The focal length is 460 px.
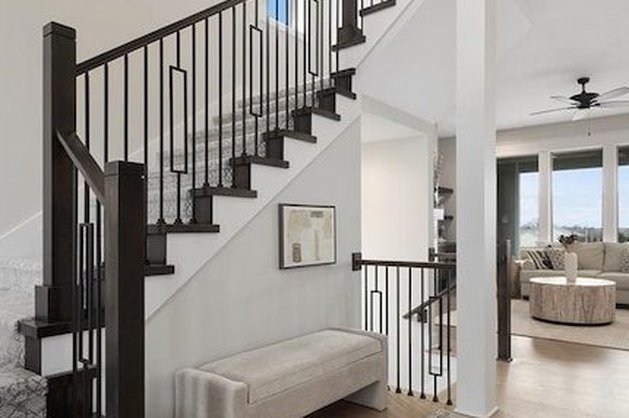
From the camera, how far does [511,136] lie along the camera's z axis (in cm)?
843

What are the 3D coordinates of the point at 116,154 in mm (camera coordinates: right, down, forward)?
(-1440, -404, 3641)

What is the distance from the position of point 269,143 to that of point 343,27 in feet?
4.53

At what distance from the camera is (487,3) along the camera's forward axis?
2778 mm

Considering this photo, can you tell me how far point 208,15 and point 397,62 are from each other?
1609mm

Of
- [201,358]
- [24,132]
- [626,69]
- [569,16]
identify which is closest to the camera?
[201,358]

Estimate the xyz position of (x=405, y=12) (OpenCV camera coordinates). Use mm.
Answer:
(701, -1486, 3447)

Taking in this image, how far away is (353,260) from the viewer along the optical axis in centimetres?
372

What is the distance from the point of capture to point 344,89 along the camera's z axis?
3574 millimetres

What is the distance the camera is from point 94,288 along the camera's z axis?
6.38ft

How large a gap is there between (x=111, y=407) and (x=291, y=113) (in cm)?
230

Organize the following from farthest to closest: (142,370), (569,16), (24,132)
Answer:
(569,16)
(24,132)
(142,370)

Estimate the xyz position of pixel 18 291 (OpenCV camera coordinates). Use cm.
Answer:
(-165, 47, 284)

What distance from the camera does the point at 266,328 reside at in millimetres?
3012

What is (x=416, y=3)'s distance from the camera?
338 centimetres

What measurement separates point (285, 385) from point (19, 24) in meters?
2.79

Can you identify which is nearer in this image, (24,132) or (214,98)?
(24,132)

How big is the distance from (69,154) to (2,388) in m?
0.91

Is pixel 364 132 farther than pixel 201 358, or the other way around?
pixel 364 132

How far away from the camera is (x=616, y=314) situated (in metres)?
5.84

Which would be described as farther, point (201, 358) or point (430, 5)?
point (430, 5)

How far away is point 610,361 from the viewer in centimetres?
380

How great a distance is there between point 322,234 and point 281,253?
436mm
